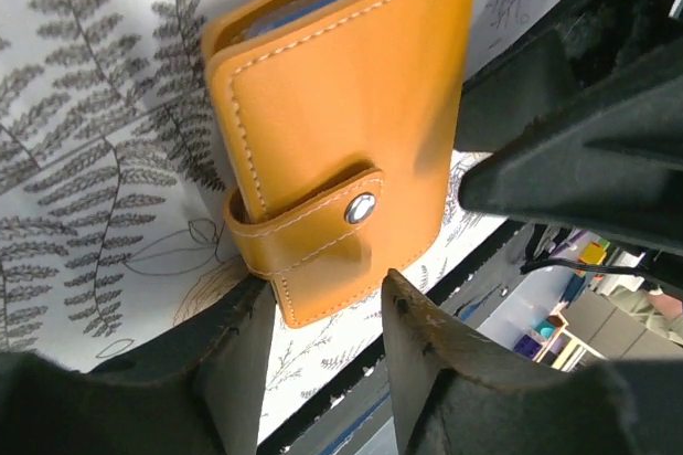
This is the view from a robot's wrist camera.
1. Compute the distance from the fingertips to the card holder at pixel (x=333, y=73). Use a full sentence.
From the end effector fingertips to the card holder at pixel (x=333, y=73) it is 7 cm.
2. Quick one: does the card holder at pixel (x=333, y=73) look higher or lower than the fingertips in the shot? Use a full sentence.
In the shot, the card holder at pixel (x=333, y=73) appears higher than the fingertips.
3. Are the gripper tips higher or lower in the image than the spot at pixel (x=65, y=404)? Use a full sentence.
The gripper tips are higher in the image.
